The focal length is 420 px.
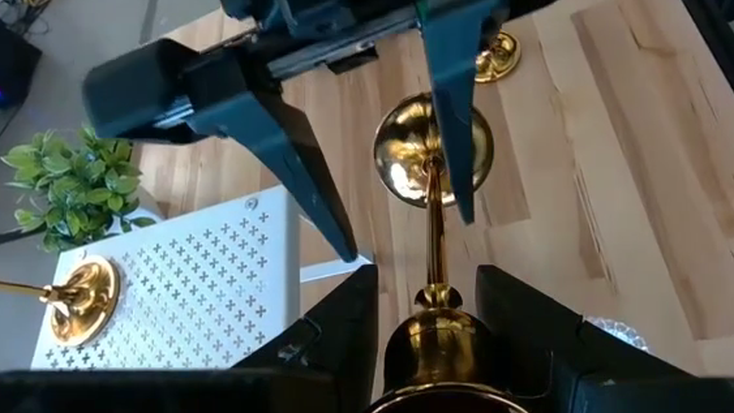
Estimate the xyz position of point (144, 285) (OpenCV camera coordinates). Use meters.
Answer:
(-0.163, 0.059, 0.315)

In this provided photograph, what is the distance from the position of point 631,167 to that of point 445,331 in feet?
1.16

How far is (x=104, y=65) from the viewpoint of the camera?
15.5 centimetres

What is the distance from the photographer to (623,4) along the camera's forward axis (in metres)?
0.42

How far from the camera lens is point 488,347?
0.250 ft

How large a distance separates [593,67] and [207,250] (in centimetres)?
38.8

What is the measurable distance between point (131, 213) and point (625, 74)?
1.773 feet

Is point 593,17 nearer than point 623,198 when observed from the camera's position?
No

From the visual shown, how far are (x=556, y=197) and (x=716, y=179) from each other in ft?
0.40

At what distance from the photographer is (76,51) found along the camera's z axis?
2962mm

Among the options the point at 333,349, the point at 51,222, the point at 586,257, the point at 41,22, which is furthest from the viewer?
the point at 41,22

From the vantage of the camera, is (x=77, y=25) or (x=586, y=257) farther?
(x=77, y=25)

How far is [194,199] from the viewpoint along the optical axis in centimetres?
56.5

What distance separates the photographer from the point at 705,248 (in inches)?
11.94

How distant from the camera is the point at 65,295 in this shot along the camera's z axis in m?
0.32

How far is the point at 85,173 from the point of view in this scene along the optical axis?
0.48 meters

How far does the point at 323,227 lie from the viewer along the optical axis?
168mm

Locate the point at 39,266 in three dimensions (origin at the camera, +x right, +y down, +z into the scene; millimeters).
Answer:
(-1663, 308, 2213)

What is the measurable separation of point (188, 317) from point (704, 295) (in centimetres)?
36.7

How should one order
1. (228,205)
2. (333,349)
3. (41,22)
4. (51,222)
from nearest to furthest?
(333,349) → (228,205) → (51,222) → (41,22)

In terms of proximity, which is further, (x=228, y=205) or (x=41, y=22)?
(x=41, y=22)

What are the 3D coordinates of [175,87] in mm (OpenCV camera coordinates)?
(-67, -42, 153)

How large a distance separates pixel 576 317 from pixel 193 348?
0.26 m
